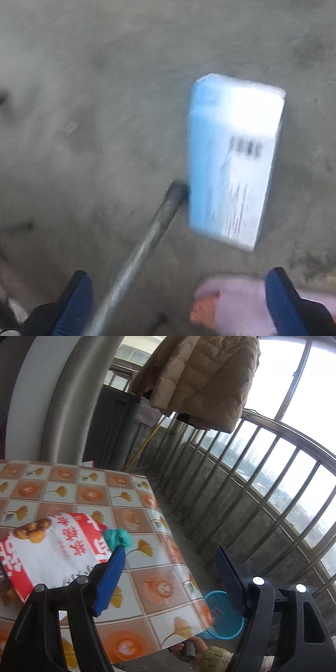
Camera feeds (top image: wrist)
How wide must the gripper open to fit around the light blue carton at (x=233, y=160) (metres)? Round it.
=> 0.07
